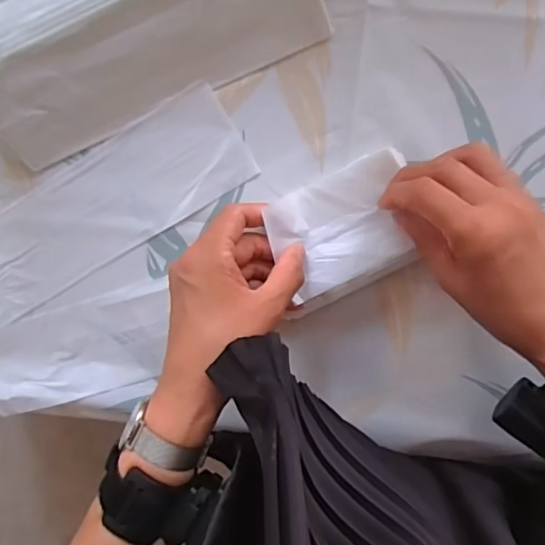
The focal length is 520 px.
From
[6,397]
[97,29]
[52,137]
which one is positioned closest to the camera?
[97,29]

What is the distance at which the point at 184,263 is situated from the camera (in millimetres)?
334

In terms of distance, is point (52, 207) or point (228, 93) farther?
point (52, 207)

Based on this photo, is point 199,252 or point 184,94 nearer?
point 199,252

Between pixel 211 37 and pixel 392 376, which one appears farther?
pixel 392 376

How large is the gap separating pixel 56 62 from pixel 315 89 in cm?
18.6

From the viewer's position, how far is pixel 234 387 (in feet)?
1.033

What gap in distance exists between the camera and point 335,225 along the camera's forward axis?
38.3cm

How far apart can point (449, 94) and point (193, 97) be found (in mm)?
188

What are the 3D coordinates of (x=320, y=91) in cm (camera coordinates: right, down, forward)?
(3.5, -13.4, 37.3)

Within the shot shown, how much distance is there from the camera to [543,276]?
0.301 metres

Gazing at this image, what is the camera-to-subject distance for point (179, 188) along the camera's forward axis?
0.403 meters

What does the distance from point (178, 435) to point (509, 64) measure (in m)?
0.333

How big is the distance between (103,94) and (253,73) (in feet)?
0.364

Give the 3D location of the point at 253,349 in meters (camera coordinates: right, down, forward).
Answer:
(-0.011, 0.045, 0.323)

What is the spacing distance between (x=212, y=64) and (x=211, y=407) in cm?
23.5

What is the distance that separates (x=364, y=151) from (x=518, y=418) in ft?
0.675

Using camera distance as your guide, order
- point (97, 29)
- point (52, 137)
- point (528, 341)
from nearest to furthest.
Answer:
point (528, 341)
point (97, 29)
point (52, 137)

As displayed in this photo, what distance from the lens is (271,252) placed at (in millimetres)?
379

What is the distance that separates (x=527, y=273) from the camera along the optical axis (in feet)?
0.978

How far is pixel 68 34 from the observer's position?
0.351 m

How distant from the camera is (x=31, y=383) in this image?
453 mm

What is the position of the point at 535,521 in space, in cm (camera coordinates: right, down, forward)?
(18.5, 17.3, 38.2)
